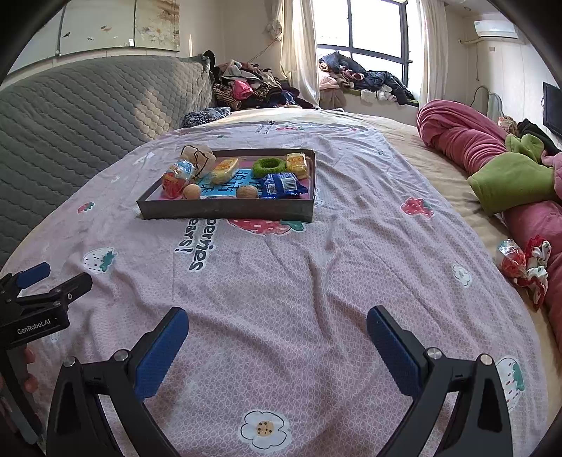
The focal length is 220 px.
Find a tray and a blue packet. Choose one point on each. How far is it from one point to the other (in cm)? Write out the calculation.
Tray: at (153, 205), depth ≈ 31.4 cm
Blue packet: at (278, 184), depth ≈ 32.7 cm
Difference in the image plane ≈ 21.1 cm
Depth difference = 32.7 − 31.4 = 1.3 cm
Total distance = √(difference in the image plane² + depth difference²) = √(21.1² + 1.3²) = 21.1 cm
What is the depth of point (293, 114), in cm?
116.1
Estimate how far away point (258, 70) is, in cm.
161.4
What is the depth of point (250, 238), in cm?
26.9
